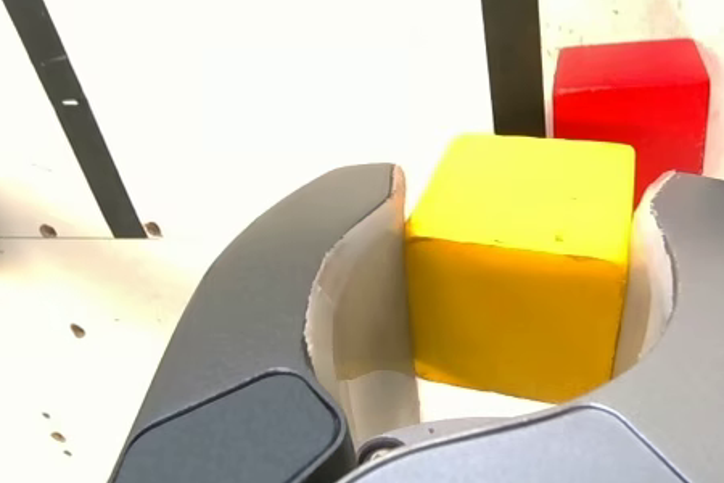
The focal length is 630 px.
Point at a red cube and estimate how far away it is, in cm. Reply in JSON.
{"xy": [639, 95], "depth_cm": 16.6}
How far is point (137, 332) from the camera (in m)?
0.339
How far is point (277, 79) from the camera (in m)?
0.236
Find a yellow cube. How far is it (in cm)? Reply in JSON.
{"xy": [481, 309], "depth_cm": 11.5}
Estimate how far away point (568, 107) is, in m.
0.173
